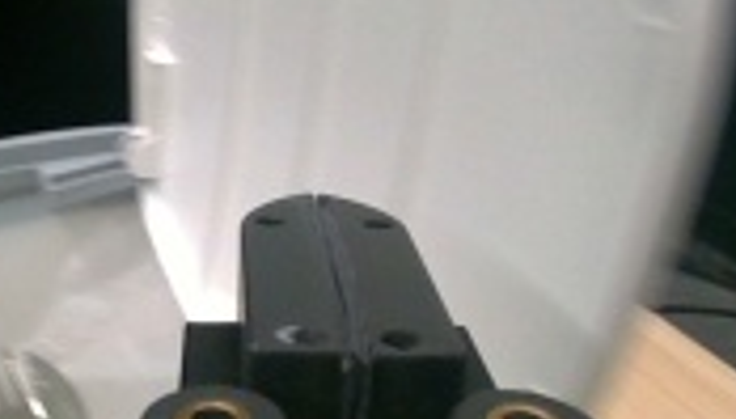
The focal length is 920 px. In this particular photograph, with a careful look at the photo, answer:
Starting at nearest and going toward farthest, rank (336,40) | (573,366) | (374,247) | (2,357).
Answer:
(374,247), (573,366), (336,40), (2,357)

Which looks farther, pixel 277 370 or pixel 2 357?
pixel 2 357

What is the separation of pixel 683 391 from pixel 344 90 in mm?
429

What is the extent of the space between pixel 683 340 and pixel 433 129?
1.547 feet

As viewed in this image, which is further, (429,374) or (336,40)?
(336,40)

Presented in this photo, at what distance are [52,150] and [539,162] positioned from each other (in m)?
0.159

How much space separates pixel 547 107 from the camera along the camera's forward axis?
123mm

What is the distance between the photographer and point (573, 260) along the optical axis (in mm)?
122

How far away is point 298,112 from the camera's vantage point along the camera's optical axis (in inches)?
7.24

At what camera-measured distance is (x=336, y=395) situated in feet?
0.261

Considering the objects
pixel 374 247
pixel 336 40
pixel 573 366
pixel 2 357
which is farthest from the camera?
pixel 2 357

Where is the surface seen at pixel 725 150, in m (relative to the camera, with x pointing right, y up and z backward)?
(0.593, 0.101, -1.664)

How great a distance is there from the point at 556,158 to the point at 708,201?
1.692 meters

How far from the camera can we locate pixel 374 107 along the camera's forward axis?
0.525 feet

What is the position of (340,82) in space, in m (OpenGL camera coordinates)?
(-0.005, 0.023, -0.169)

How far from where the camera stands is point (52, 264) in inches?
9.99

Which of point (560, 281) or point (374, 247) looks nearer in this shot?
point (374, 247)

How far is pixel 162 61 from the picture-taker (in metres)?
0.235

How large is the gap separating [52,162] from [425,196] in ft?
0.435

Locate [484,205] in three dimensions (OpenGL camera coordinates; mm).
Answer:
(16, 1, -138)

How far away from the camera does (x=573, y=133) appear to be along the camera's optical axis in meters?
0.119

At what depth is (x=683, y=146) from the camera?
10.5 cm

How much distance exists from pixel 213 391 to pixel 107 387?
0.195 meters
